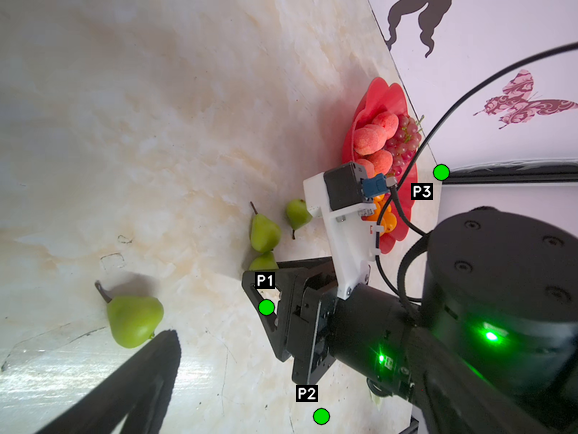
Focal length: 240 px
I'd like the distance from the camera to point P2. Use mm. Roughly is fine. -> 366
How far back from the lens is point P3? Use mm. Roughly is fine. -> 887
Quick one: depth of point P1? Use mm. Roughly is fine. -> 219
